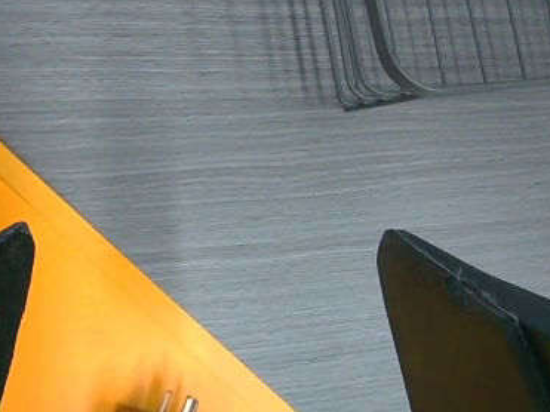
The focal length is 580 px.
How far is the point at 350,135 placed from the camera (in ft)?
1.211

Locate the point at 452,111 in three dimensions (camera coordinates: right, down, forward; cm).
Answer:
(11.7, -6.3, 39.2)

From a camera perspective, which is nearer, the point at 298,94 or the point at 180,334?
the point at 180,334

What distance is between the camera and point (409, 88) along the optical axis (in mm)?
268

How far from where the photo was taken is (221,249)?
0.340m

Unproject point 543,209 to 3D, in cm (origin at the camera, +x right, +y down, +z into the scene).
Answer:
(18.0, 0.2, 40.8)

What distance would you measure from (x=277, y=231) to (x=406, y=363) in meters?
0.219

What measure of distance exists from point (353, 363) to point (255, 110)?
163mm

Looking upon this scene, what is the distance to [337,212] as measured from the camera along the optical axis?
0.363 metres

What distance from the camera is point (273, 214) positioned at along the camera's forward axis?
35.0 cm

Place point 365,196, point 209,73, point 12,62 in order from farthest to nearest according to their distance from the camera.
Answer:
point 365,196 → point 209,73 → point 12,62

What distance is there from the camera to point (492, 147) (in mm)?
400

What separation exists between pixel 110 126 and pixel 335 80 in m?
0.143

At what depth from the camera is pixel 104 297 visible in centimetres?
31.7

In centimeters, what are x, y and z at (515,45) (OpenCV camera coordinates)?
(16.6, -11.2, 41.1)

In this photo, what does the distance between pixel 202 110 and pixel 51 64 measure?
9.1cm

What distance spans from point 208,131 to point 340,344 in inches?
5.88

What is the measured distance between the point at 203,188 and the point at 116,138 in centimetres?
5.8

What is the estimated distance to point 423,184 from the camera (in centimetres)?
38.2

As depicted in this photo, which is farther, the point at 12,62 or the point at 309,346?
the point at 309,346

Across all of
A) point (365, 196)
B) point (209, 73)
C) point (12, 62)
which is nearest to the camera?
point (12, 62)

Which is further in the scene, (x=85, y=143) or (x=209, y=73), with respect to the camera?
(x=209, y=73)

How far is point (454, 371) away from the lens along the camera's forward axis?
10.9cm
